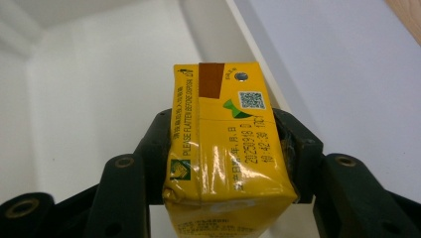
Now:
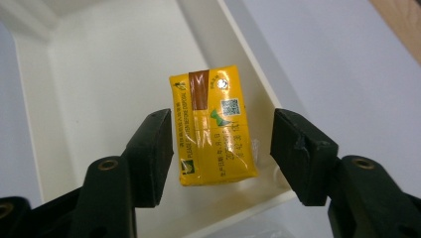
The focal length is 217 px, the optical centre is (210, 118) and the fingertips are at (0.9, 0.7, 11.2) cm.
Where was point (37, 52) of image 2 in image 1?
[13, 68]
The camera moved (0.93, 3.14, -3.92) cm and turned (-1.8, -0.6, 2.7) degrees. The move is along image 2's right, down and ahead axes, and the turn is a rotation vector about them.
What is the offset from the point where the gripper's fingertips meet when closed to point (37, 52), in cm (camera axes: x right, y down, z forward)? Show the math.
In image 1: (13, 68)
Lens distortion: small
Corrected for the turn = (13, 68) rotated by (1.8, 0.6, -2.7) degrees = (13, 71)
Shift in x = 13 - 37 = -24 px
Pixels from centre = 13 - 210 = -197 px
Depth = (focal length * move right - pixels from centre * move ahead) / shift = (217 * 0.93 - (-197) * (-3.92)) / (-24) = (201.81 - 772.24) / (-24) = -570.43 / (-24) = 23.8 cm
Right of the camera: about -19.2 cm
Down from the camera: about -7.4 cm
Offset = (right, down, depth) - fingertips = (-19.2, -7.4, 23.8) - (0.9, 0.7, 11.2) = (-20.1, -8.1, 12.6) cm
Between the fingers? no
